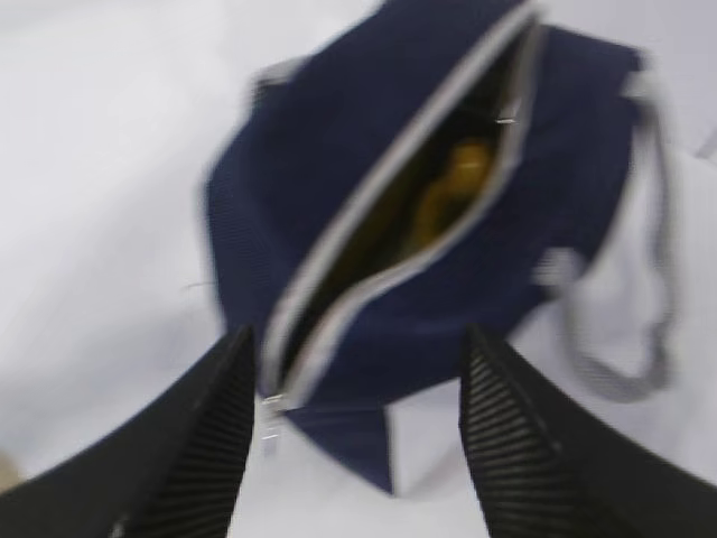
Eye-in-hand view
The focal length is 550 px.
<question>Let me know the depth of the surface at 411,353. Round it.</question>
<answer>around 22 cm</answer>
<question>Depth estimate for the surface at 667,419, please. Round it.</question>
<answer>around 36 cm</answer>
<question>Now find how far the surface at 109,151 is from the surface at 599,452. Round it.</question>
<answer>around 49 cm</answer>
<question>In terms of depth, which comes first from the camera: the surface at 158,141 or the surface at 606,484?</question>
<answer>the surface at 606,484</answer>
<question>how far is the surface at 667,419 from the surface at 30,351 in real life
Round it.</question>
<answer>around 43 cm</answer>
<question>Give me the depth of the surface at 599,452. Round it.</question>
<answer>around 7 cm</answer>
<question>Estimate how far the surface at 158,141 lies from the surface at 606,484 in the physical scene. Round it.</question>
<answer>around 48 cm</answer>
